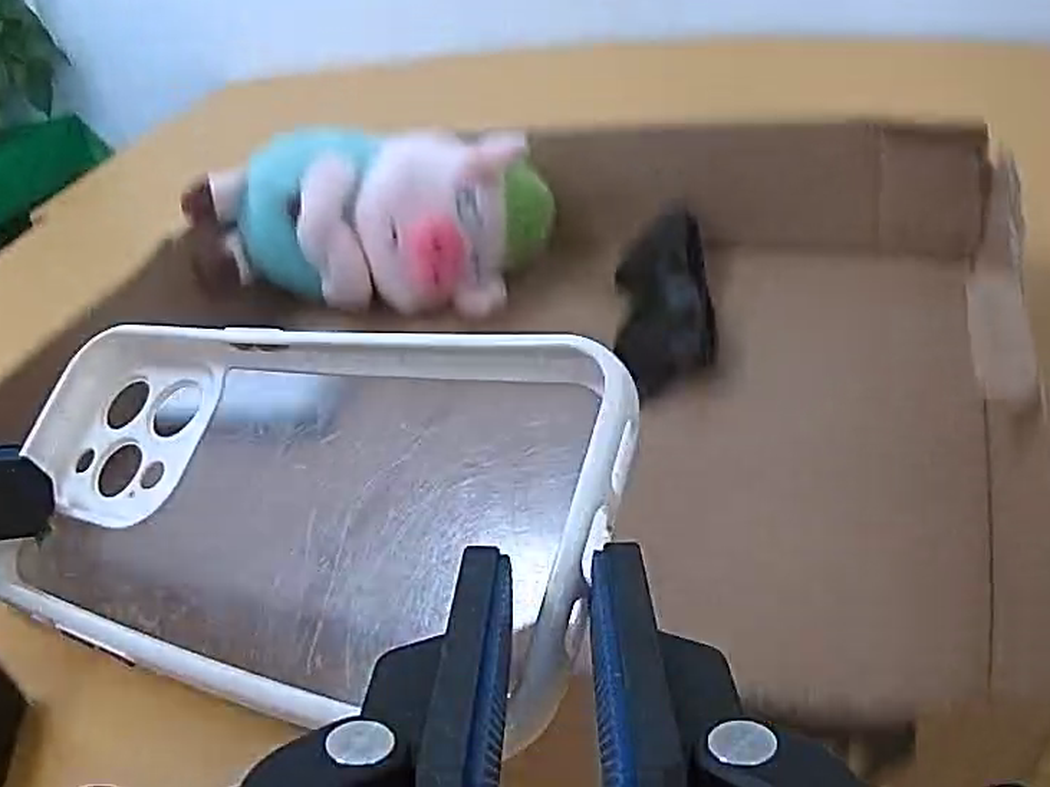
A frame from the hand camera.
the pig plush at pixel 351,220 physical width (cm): 9.7
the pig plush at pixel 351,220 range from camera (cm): 47.1
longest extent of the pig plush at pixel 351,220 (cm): 21.1
